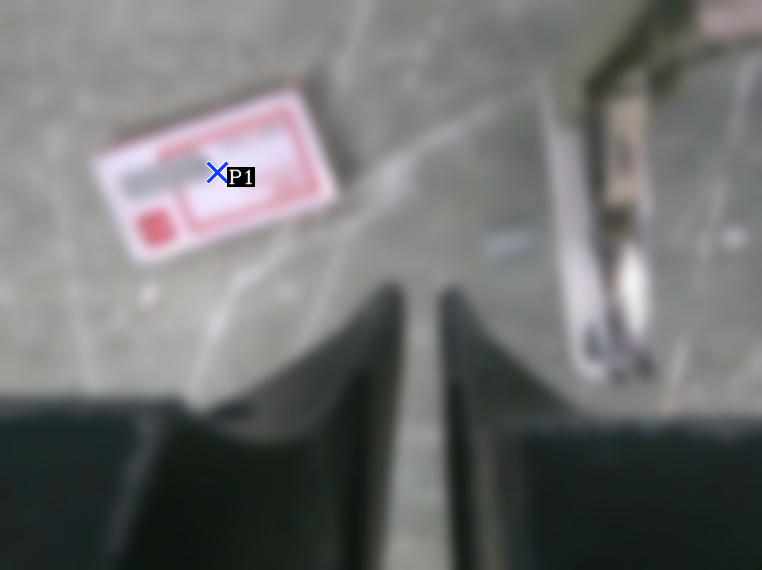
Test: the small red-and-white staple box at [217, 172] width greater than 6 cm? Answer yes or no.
No.
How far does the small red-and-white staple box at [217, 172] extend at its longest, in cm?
6.9 cm.
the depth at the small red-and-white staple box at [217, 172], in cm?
19.4 cm.
